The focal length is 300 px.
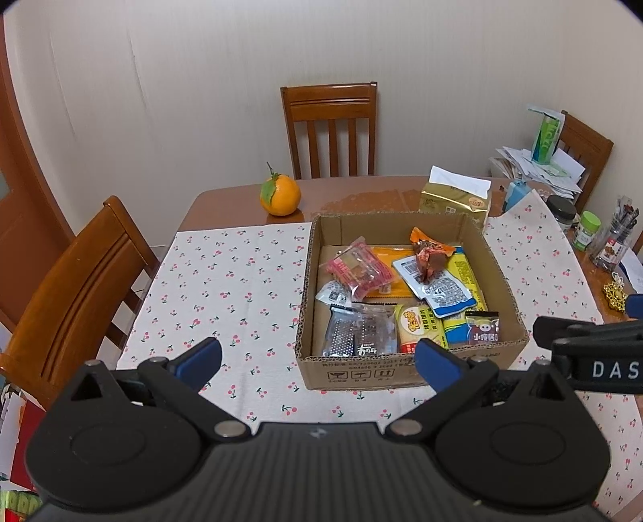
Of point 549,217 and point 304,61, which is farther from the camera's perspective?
point 304,61

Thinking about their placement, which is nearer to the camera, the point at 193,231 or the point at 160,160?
the point at 193,231

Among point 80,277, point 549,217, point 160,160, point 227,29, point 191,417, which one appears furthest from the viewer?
point 160,160

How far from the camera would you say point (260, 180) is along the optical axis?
4.506ft

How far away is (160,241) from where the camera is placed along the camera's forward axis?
5.341 feet

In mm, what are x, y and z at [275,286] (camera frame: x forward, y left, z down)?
(450, 65, 26)

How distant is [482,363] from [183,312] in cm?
42.9

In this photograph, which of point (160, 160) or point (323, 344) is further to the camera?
point (160, 160)

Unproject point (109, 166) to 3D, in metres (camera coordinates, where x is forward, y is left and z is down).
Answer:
(1.259, 1.126, -0.560)

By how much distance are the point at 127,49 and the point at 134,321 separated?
4.184 ft

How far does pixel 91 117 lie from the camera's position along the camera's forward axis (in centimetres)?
104.9

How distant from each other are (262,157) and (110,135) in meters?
0.83

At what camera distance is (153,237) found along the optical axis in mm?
1612

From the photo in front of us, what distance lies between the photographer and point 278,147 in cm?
126.4

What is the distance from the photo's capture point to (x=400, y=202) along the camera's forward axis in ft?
1.96

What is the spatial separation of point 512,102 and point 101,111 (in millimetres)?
1998

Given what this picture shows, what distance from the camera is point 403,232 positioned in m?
0.47

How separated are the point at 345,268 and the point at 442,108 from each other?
113.7 centimetres

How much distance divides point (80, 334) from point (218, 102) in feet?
3.63

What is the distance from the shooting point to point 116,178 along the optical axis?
1320 mm

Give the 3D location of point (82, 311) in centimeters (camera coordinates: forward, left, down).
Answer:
(38.3, 39.5, 7.0)

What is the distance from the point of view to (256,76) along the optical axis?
3.374 ft

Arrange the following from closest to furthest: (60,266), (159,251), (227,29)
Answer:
(60,266)
(227,29)
(159,251)
